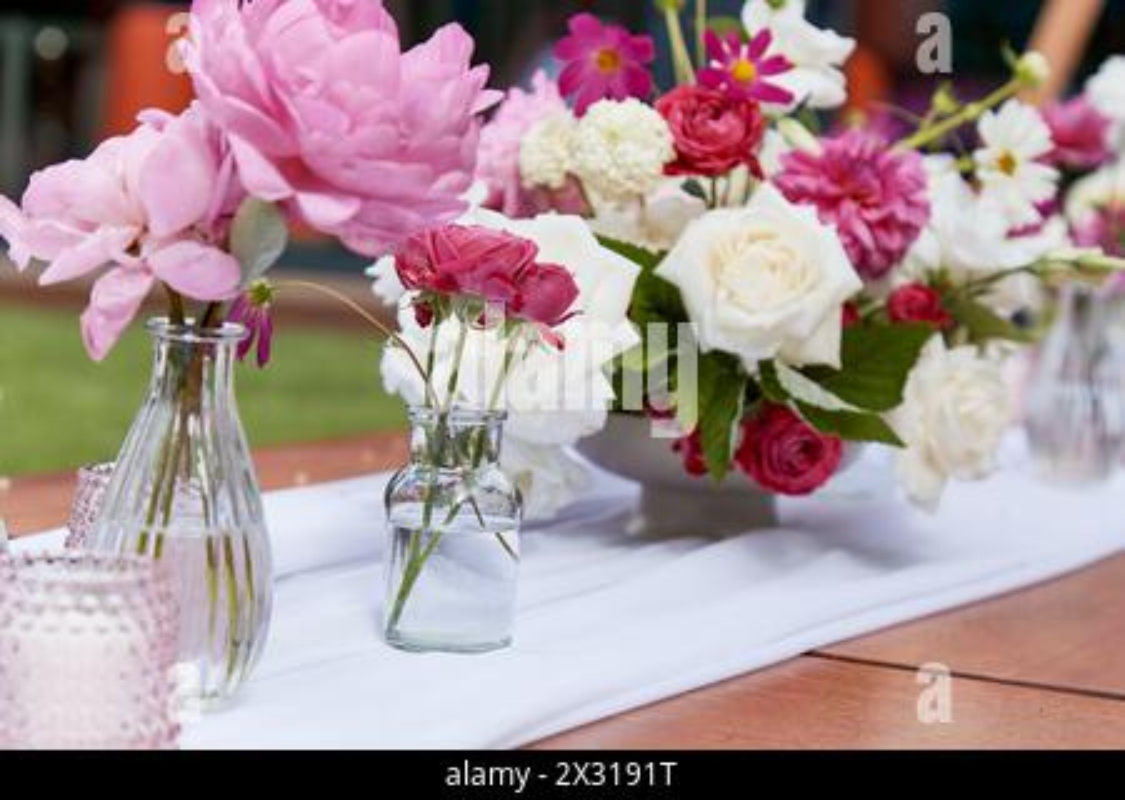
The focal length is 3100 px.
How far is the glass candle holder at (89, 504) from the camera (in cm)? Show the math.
Edges: (97, 462), (74, 548)
Physical size ≈ 3.6 cm
Apparent size = sqrt((97 - 74)^2 + (548 - 462)^2) = 89 px
Distance from the camera = focal length * physical size / apparent size = 3100 * 3.6 / 89 = 125.4 cm
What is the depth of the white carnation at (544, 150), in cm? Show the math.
Edges: (556, 110), (547, 189)
Physical size ≈ 4.2 cm
Apparent size = sqrt((556 - 547)^2 + (189 - 110)^2) = 80 px
Distance from the camera = focal length * physical size / apparent size = 3100 * 4.2 / 80 = 162.8 cm
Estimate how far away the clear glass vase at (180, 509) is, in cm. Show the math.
Edges: (156, 316), (202, 702)
Physical size ≈ 14.9 cm
Apparent size = sqrt((202 - 156)^2 + (702 - 316)^2) = 389 px
Distance from the camera = focal length * physical size / apparent size = 3100 * 14.9 / 389 = 118.7 cm
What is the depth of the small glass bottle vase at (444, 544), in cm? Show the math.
Edges: (453, 407), (451, 652)
Physical size ≈ 10.6 cm
Apparent size = sqrt((453 - 451)^2 + (652 - 407)^2) = 245 px
Distance from the camera = focal length * physical size / apparent size = 3100 * 10.6 / 245 = 134.1 cm
